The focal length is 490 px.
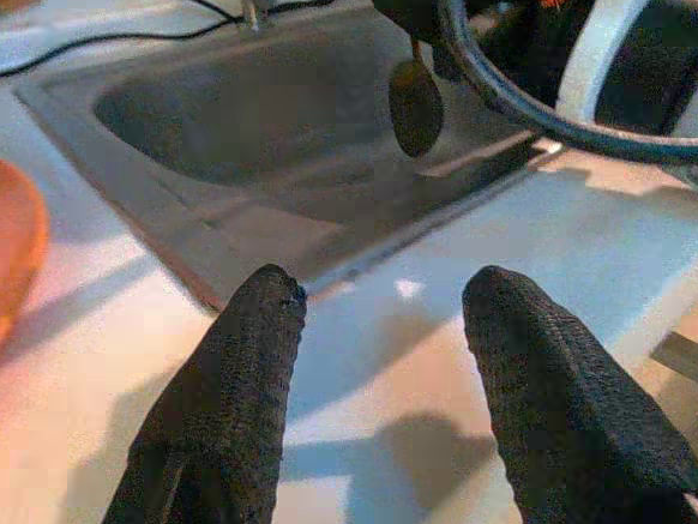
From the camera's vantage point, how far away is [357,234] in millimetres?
178

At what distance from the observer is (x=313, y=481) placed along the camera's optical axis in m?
0.11

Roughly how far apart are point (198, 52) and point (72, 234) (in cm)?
35.1

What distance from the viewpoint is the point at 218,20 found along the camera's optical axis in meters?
0.55

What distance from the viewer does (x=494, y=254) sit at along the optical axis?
0.549 ft

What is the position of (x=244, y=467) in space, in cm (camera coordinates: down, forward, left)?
(2.6, 6.1, 1.3)

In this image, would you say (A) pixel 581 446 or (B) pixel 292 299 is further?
(B) pixel 292 299

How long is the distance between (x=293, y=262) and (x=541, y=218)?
3.72 inches

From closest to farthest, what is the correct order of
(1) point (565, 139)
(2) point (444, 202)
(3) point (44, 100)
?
(1) point (565, 139), (2) point (444, 202), (3) point (44, 100)

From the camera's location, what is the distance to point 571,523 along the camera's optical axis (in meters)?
0.06

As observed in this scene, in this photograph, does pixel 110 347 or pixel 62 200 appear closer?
pixel 110 347

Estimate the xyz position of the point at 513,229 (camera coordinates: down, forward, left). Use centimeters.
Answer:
(-1.2, 17.9, -6.1)

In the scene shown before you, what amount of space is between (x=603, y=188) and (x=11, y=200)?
0.791ft

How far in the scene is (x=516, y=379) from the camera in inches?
3.06

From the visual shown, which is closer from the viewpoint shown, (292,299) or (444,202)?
(292,299)

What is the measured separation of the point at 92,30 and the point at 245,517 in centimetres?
55.5

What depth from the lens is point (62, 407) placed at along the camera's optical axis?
0.422 feet

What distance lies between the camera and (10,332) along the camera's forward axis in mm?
153

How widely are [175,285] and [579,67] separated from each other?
0.14 meters

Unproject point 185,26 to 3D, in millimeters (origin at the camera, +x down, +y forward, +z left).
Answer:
(-258, 526, 180)

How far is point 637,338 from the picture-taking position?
0.460 feet

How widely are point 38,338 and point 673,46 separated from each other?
7.84 inches

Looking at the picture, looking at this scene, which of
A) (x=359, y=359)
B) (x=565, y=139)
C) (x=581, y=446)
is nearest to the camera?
(x=581, y=446)
